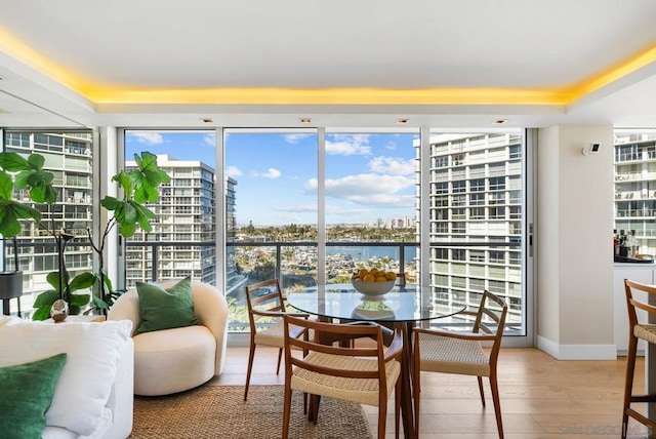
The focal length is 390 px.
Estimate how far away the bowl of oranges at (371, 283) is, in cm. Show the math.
Endpoints: (351, 276), (394, 285)
Real size ≈ 31.0 cm
Size in pixels = √((394 − 351)² + (285 − 276)²) = 44 px
Depth = focal length × real size ÷ size in pixels = 390 × 31.0 ÷ 44 = 274.8 cm
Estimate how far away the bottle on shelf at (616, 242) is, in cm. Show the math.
Endpoints: (615, 228), (616, 256)
Real size ≈ 28.7 cm
Size in pixels = √((616 − 615)² + (256 − 228)²) = 28 px
Depth = focal length × real size ÷ size in pixels = 390 × 28.7 ÷ 28 = 399.8 cm
